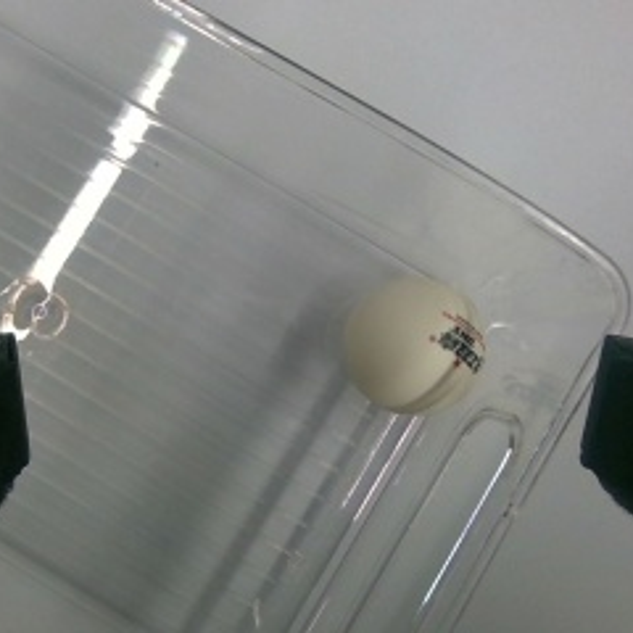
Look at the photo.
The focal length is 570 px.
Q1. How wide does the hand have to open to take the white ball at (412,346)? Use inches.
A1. 1.5 in

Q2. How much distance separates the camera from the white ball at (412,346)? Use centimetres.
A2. 15.4 cm

